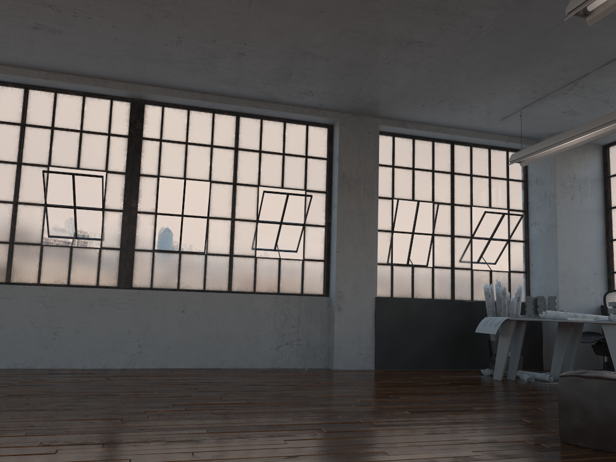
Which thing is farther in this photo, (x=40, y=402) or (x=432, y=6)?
(x=432, y=6)

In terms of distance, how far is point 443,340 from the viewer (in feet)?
22.7

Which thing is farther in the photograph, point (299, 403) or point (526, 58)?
point (526, 58)

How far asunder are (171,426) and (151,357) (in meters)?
3.07

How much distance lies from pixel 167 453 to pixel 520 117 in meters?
6.09

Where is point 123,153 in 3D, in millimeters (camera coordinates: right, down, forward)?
(-2194, -1100, 6325)

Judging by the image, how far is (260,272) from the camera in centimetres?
664

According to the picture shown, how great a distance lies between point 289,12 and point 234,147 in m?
2.35

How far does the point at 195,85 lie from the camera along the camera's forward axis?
6.19 metres

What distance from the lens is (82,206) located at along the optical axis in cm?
612

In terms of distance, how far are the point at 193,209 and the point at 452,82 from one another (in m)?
3.32

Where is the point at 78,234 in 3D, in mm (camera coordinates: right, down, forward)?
(-2731, -138, 6346)

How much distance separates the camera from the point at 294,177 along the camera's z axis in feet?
22.6

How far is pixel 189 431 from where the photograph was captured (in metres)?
3.07

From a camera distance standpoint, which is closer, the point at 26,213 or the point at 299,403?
the point at 299,403

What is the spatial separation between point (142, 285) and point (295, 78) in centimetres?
295

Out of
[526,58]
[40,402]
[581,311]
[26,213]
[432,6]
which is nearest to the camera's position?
[40,402]

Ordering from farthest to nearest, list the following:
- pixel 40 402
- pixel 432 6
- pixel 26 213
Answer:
pixel 26 213
pixel 432 6
pixel 40 402

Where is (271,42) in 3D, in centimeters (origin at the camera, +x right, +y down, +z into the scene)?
(-36, -196, 514)

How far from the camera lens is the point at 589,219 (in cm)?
742

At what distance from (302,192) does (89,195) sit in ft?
38.5

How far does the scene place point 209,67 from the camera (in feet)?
18.7

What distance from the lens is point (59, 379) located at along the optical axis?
4.96 meters
